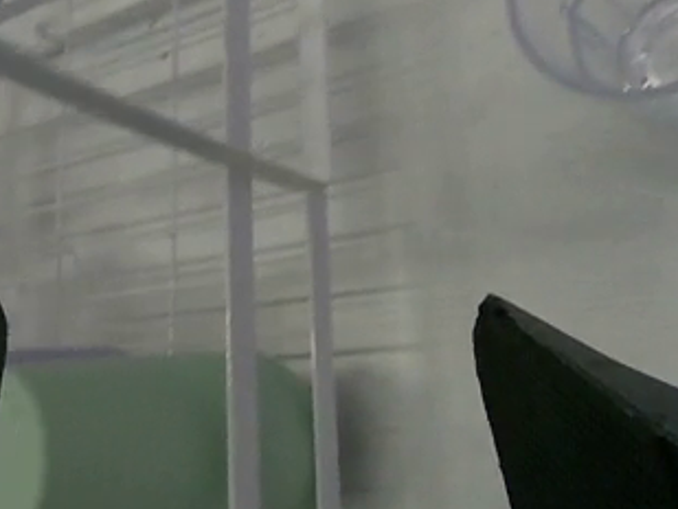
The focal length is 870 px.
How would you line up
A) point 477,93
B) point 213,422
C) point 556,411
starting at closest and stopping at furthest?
point 556,411, point 213,422, point 477,93

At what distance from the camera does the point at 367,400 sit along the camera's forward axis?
38.8 centimetres

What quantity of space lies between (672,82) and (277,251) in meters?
0.193

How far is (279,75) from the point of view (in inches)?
17.47

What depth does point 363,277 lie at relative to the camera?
40.0 cm

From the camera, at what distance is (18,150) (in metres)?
0.556

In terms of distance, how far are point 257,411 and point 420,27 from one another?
0.656 ft

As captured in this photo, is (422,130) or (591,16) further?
(422,130)

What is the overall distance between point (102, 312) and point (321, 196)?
19.0 centimetres

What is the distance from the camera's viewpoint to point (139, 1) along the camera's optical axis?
515mm

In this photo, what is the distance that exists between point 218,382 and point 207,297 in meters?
0.137

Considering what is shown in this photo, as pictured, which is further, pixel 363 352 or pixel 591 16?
pixel 363 352

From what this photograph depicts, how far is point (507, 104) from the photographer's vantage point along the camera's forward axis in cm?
37.4

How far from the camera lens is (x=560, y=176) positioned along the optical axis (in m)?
0.356

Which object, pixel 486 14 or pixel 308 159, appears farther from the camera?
pixel 486 14

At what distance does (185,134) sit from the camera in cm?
27.5

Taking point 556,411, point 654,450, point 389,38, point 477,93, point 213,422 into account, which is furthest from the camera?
point 389,38

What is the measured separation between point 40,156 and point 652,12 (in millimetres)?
375

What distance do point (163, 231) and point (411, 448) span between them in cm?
18.6

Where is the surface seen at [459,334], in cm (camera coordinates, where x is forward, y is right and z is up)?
(36.9, 4.9, -3.3)

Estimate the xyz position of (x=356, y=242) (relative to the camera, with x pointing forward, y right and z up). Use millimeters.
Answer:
(404, 7, 6)

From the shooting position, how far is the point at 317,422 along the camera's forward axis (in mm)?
335

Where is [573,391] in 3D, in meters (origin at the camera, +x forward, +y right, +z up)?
(0.107, 0.027, -0.016)
